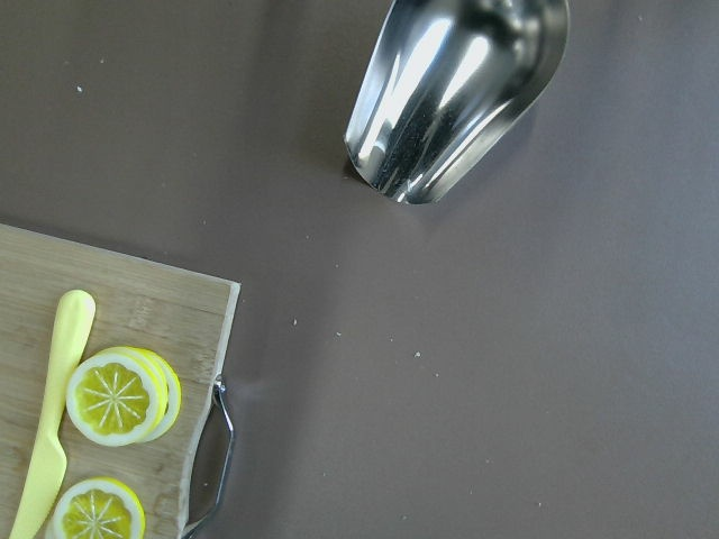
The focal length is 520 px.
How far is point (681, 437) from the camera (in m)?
0.322
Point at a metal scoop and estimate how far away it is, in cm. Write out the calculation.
Pixel: (457, 67)
Edge pixels: (371, 61), (520, 114)
Span in the image = sqrt((520 - 371)^2 + (114 - 61)^2) = 158 px
Actual span: about 8.9 cm
Distance = focal length * actual span / span in the image = 520 * 8.9 / 158 = 29.3 cm
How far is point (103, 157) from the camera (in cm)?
33.9
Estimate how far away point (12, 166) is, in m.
0.343
